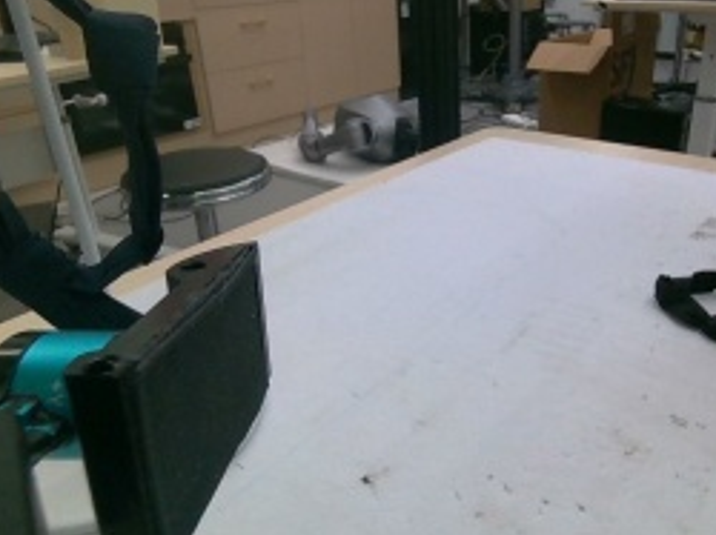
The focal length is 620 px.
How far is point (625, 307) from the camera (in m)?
0.38
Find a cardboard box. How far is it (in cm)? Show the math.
Location: (574, 81)
Edges: (539, 84), (608, 84)
Size in pixels = 608 - 539 = 69 px
Real size: about 25.7 cm
Distance = focal length * real size / size in pixels = 620 * 25.7 / 69 = 230.9 cm
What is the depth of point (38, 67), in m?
0.23
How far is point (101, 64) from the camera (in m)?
0.17
